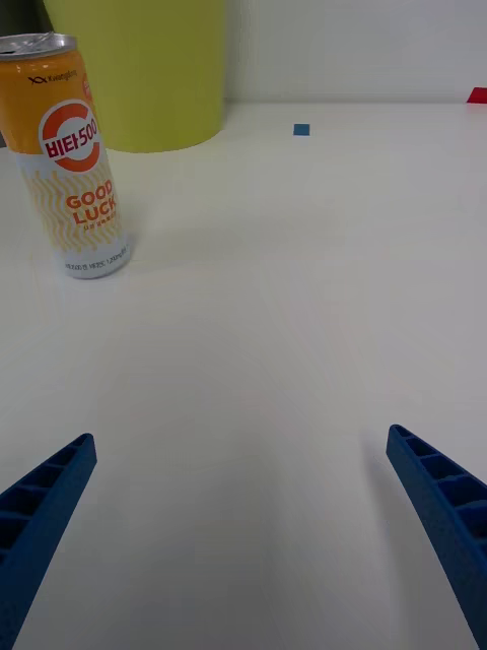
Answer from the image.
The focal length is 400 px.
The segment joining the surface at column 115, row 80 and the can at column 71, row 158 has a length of 22.0 centimetres.
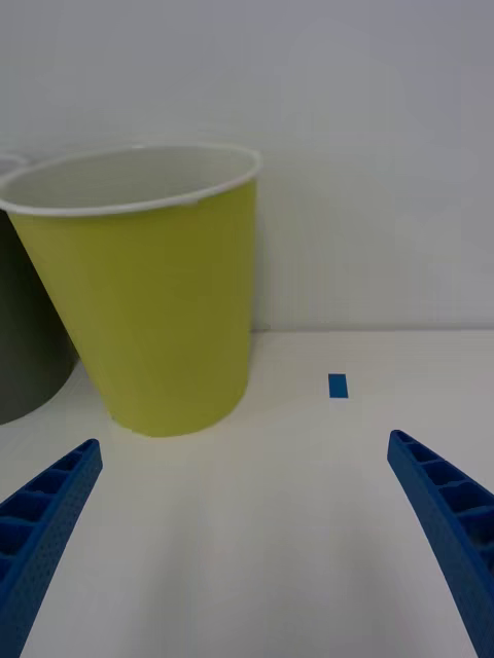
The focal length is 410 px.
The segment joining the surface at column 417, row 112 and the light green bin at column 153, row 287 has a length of 30.2 centimetres.
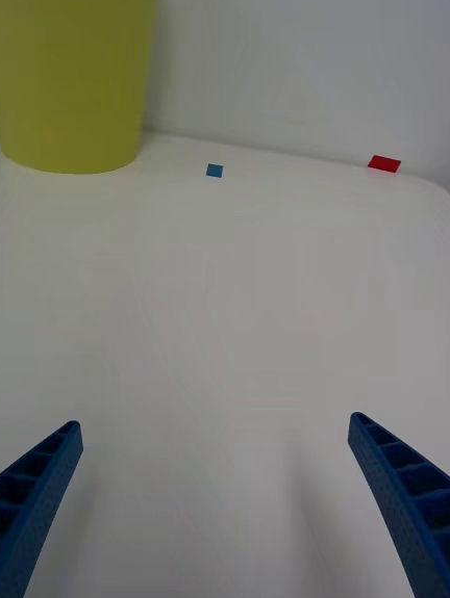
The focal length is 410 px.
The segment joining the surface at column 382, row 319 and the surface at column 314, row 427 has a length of 13.2 centimetres.
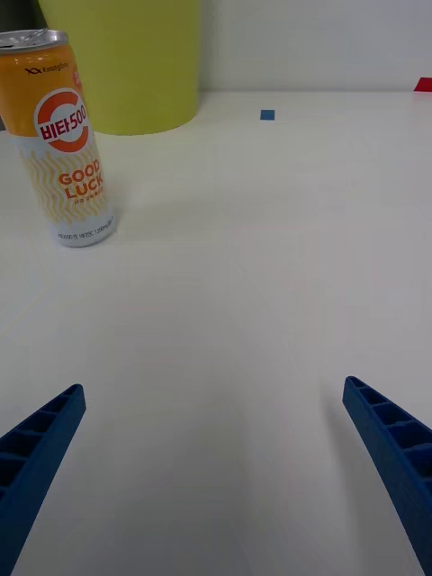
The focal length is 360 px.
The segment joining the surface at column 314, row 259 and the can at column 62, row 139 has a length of 18.5 centimetres.
